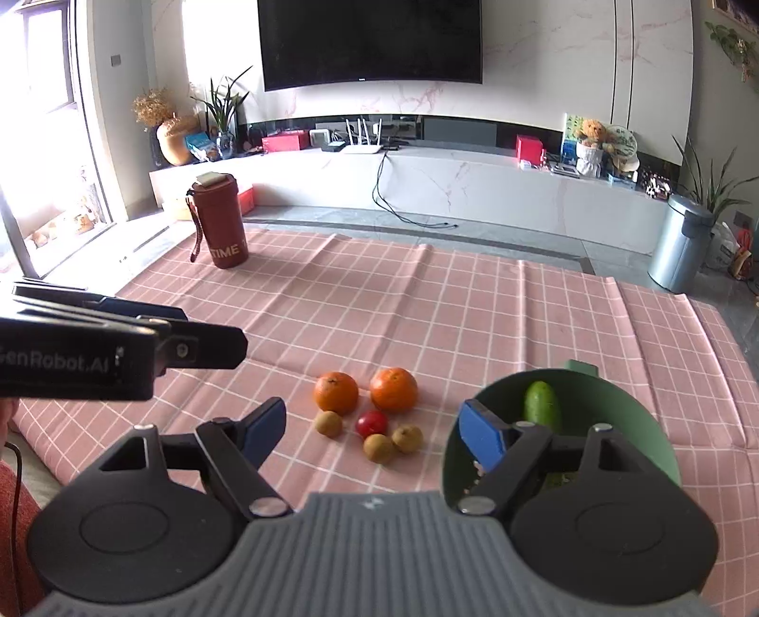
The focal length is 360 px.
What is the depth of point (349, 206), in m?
1.816
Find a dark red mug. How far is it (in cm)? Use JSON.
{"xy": [214, 206], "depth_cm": 51.5}
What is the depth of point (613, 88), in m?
1.178
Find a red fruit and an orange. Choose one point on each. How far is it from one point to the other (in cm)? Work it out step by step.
Red fruit: pixel (373, 423), depth: about 31.0 cm
Orange: pixel (336, 390), depth: about 32.9 cm
Difference across the image: about 4.3 cm
Depth difference = 32.9 - 31.0 = 1.9 cm
Straight-line distance = sqrt(difference across the image^2 + depth difference^2) = sqrt(4.3^2 + 1.9^2) = 4.7 cm
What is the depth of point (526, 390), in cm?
26.7
